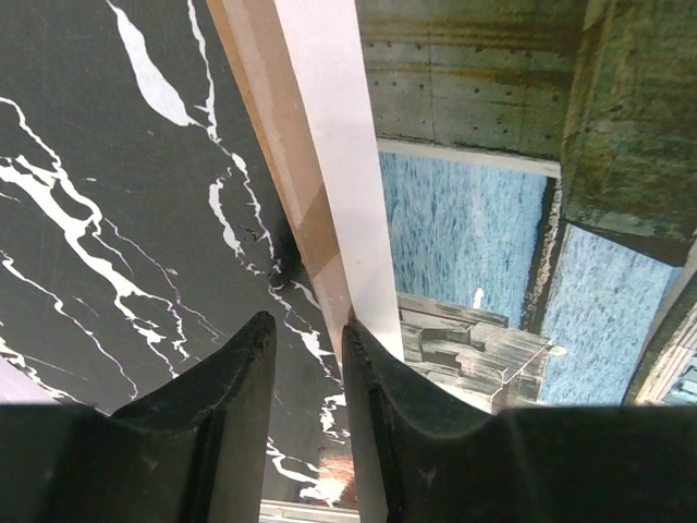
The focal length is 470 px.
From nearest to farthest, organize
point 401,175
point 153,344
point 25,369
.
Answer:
point 401,175, point 153,344, point 25,369

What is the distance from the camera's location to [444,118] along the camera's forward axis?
9.8 centimetres

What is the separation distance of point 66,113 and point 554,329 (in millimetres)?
141

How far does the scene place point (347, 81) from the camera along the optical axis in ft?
0.311

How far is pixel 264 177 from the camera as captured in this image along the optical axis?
115 mm

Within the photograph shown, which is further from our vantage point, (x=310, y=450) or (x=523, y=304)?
(x=310, y=450)

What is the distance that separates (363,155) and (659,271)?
7.6 cm

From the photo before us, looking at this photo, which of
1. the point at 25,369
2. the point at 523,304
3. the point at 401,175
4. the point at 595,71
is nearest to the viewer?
the point at 595,71

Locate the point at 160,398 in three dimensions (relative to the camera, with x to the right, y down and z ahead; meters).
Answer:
(-0.033, 0.024, 0.080)

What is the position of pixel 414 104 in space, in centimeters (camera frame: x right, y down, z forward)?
(1.3, -3.2, 9.7)

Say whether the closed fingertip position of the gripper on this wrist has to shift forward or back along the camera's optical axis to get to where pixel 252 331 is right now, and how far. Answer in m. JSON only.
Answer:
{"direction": "back", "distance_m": 0.026}

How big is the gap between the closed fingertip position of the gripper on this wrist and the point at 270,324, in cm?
1.6

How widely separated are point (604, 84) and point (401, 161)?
0.040 metres

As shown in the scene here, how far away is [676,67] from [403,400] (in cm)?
7.3

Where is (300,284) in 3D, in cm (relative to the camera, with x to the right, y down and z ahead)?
(-1.5, 0.7, 14.4)

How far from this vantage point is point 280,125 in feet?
0.341

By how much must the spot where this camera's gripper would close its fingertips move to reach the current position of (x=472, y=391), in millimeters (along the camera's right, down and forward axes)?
(57, 27, 22)

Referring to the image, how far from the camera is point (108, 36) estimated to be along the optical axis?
0.309 ft

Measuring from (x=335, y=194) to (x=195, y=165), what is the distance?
0.036m

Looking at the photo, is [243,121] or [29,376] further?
[29,376]

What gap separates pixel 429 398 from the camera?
83 mm

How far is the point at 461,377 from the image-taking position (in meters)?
0.165

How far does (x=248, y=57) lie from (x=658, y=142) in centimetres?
8.1

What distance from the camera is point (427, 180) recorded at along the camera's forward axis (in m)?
0.109

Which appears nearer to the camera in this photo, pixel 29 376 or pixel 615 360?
pixel 615 360

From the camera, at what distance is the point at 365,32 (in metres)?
0.088

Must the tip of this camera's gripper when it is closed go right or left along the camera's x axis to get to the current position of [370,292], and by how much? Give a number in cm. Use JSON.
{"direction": "right", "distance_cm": 1.9}
